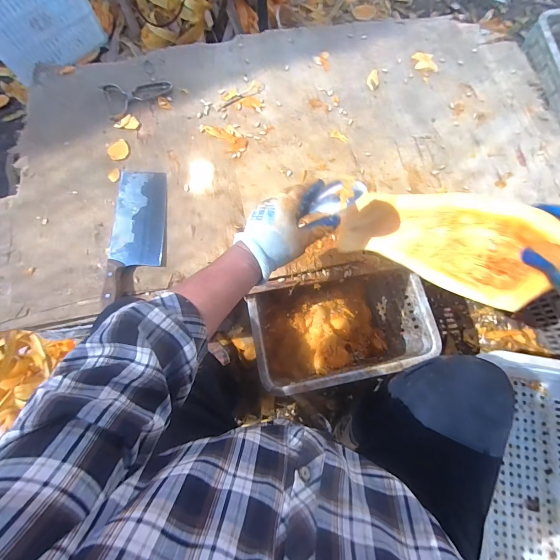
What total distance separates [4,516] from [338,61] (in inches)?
36.08

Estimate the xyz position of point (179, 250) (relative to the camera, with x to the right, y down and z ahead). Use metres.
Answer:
(-0.192, -0.055, 0.569)

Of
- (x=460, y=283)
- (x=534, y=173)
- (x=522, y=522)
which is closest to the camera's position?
(x=460, y=283)

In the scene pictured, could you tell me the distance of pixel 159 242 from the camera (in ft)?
1.88

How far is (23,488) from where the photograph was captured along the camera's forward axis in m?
0.17

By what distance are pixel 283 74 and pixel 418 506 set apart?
0.82 meters

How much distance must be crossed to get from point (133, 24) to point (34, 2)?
0.33 m

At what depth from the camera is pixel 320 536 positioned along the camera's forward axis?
207mm

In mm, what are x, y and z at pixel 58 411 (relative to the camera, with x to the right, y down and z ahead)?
(-160, 96, 217)

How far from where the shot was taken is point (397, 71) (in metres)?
0.71

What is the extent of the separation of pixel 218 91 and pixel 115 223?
379mm

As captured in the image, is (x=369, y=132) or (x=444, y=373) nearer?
(x=444, y=373)

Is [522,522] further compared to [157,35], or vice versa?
[157,35]

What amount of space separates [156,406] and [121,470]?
5.5 cm

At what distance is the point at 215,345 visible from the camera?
800 millimetres

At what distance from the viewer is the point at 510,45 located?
2.418 ft

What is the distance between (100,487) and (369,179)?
0.62 meters

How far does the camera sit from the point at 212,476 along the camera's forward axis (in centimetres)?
22.1

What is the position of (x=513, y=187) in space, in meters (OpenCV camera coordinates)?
(0.488, -0.193, 0.624)

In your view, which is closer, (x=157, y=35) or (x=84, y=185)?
(x=84, y=185)

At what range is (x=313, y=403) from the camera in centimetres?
78.4

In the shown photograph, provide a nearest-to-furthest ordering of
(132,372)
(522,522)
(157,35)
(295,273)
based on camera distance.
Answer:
(132,372) → (295,273) → (522,522) → (157,35)

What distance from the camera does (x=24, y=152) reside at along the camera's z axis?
62.5 centimetres
